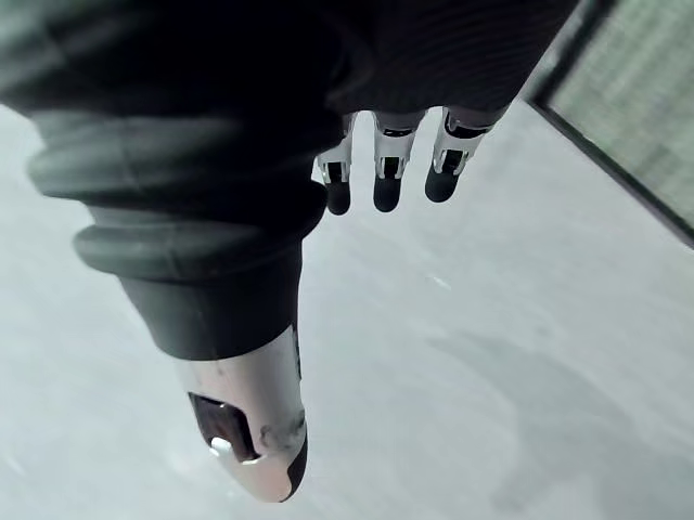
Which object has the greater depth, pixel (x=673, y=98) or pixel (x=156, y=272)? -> pixel (x=673, y=98)
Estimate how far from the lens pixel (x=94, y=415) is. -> ~21.2cm
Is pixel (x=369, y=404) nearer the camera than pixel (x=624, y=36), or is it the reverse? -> pixel (x=369, y=404)
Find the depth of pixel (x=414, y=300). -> ~34.1cm
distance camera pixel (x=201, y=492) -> ~20.1cm
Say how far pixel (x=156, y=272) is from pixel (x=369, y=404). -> ~24.1cm
